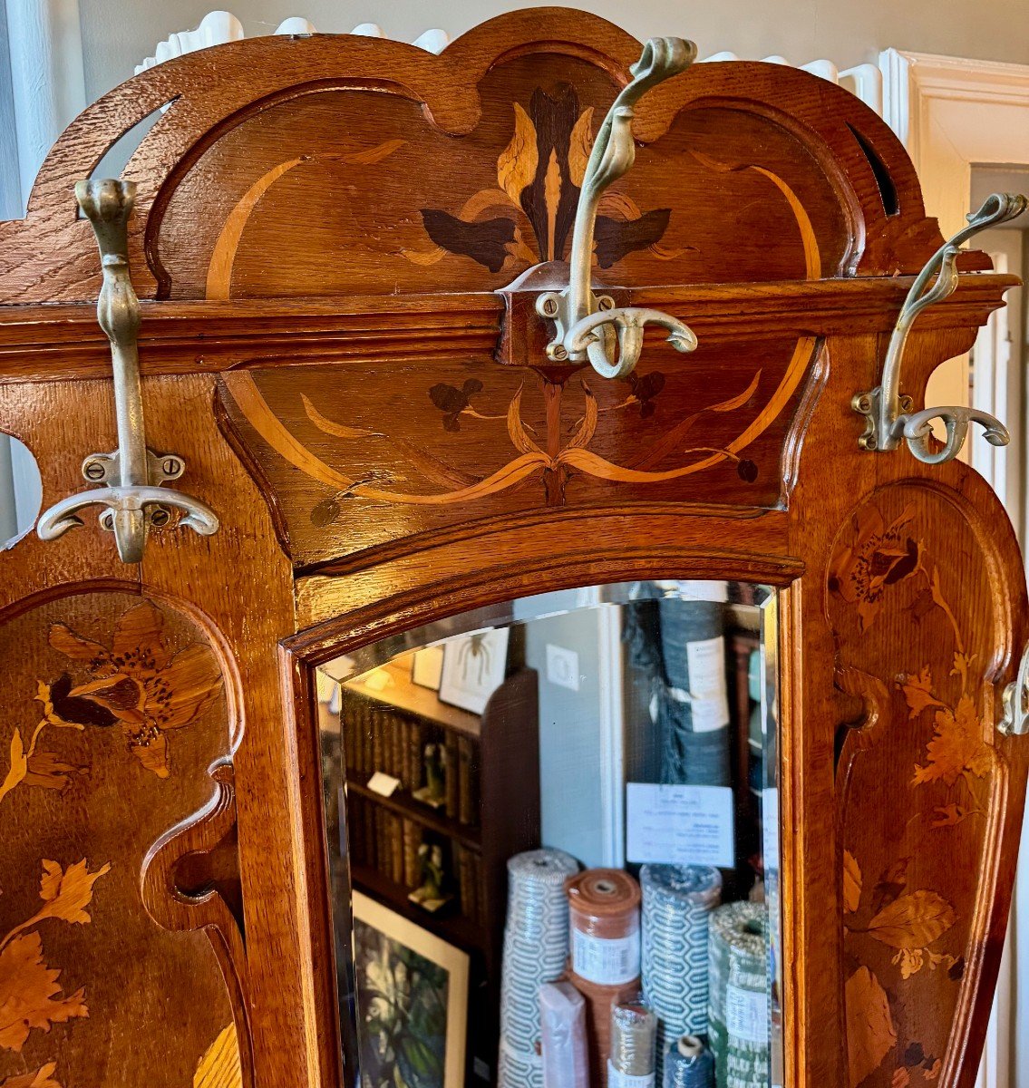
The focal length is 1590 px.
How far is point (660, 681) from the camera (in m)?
1.331
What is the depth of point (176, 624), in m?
1.107
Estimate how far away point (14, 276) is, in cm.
103.1
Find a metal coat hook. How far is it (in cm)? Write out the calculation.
Location: (131, 457)
Endpoints: (108, 179), (134, 561)
Apparent span = sqrt((134 - 108)^2 + (561 - 179)^2) = 383 px
Physical span ≈ 25.0 cm
Distance from the camera = focal length * physical span / apparent span = 1590 * 25.0 / 383 = 103.8 cm
